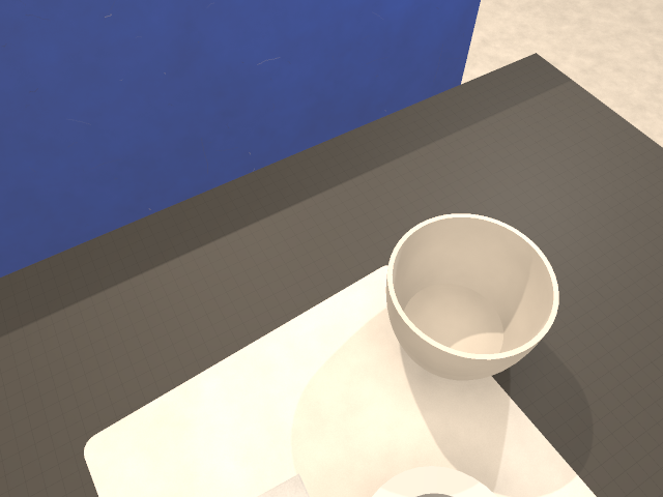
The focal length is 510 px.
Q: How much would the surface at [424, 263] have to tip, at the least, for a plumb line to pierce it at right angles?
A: 76 degrees
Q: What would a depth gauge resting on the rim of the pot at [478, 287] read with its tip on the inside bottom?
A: 7.9 cm
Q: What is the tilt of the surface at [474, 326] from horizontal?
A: 0 degrees
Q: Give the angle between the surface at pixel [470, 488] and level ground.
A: 0 degrees
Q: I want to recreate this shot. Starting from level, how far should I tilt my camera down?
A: 56 degrees
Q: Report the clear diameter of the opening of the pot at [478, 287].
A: 11.5 cm
